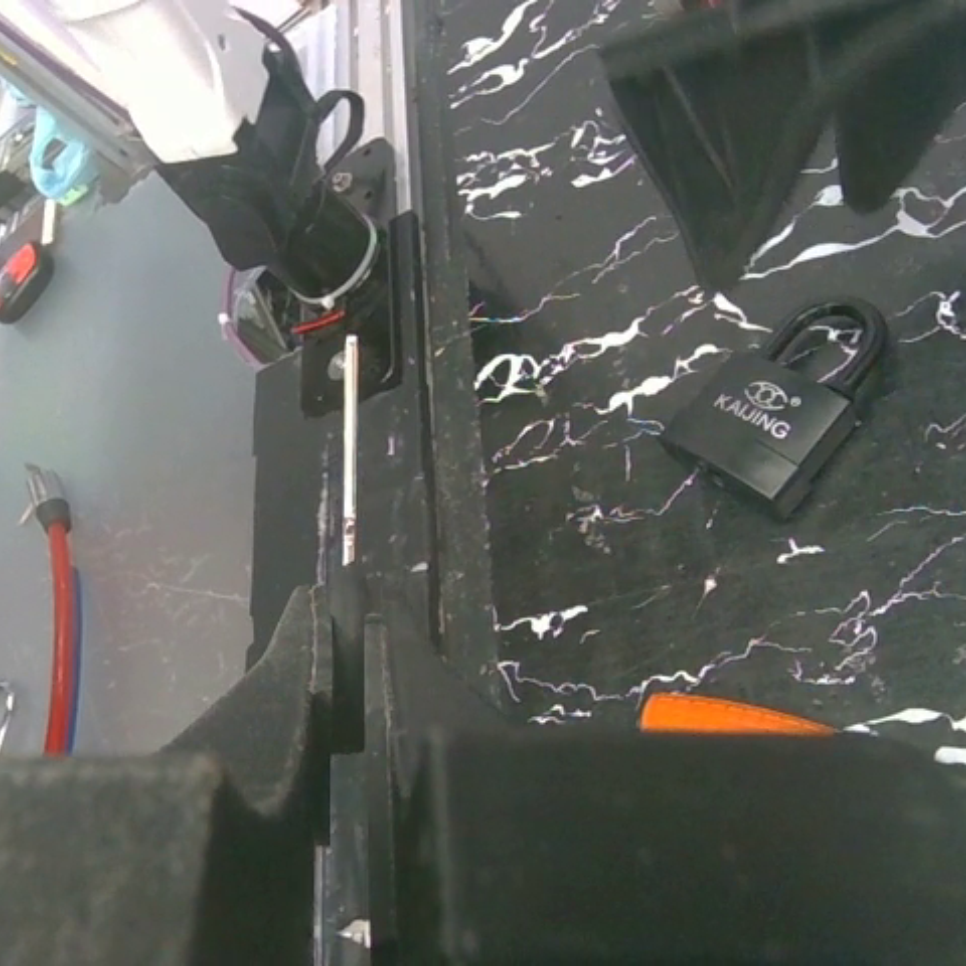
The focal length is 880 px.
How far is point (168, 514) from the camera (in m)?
0.582
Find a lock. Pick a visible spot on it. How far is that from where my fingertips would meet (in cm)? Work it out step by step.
Where the fingertips would meet: pixel (356, 604), depth ≈ 14.9 cm
Lock: pixel (765, 423), depth ≈ 32.5 cm
Forward = object depth - fingertip depth = 32.5 - 14.9 = 17.6 cm
Right of the fingertips ≈ 15.1 cm
Down from the fingertips ≈ -4.5 cm
Distance = √(forward² + right² + down²) = √(17.6² + 15.1² + (-4.5)²) = 23.6 cm
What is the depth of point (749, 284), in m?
0.379
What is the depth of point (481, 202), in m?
0.506
